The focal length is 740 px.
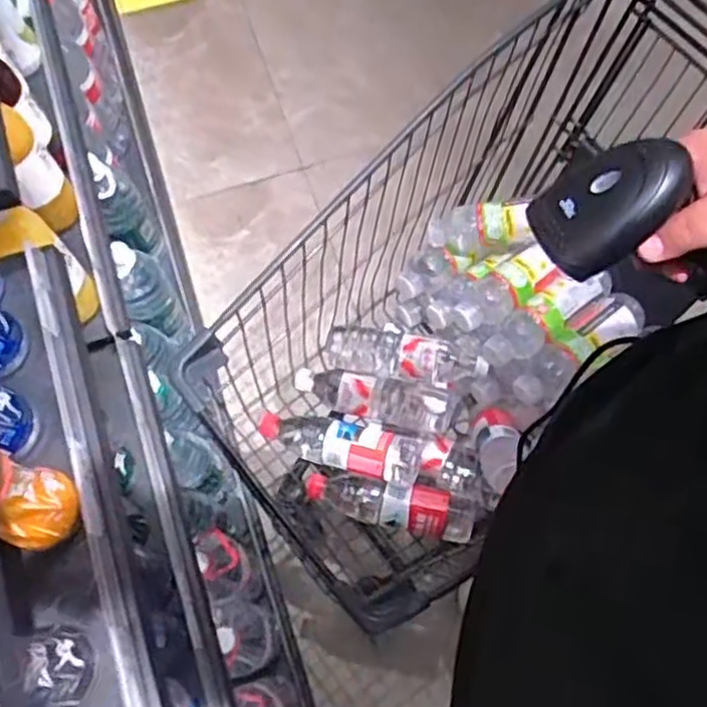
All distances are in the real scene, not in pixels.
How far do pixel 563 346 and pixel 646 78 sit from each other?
0.345 m

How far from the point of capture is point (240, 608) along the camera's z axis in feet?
3.636

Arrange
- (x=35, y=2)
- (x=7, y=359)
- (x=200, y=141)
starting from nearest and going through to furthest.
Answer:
(x=7, y=359)
(x=35, y=2)
(x=200, y=141)

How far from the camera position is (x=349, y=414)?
1053mm

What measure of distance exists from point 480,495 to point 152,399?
483mm

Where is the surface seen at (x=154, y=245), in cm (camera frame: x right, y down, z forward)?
(-37.6, -20.5, 143.4)

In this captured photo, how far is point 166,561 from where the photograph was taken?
0.942 meters

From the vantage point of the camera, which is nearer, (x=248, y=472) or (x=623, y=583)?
(x=623, y=583)

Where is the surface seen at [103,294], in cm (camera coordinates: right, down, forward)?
(-34.7, -8.2, 106.1)

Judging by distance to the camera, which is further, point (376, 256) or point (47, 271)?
point (376, 256)

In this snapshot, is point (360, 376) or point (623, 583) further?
point (360, 376)

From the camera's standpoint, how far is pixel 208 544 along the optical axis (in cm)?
102.9

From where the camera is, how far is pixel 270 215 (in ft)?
5.587

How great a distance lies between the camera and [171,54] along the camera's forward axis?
1.920 metres

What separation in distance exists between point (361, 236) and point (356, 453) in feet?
0.941

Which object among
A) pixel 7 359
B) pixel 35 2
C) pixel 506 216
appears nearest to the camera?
pixel 7 359

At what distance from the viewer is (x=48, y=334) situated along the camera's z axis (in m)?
0.751

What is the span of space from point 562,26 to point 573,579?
0.692 meters

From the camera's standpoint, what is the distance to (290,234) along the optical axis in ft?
5.637

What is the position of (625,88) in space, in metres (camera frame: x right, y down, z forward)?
(0.343, -0.334, 0.913)

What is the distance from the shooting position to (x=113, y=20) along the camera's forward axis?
1.848m

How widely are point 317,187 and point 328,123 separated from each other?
0.637 feet

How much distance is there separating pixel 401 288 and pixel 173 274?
56.9cm
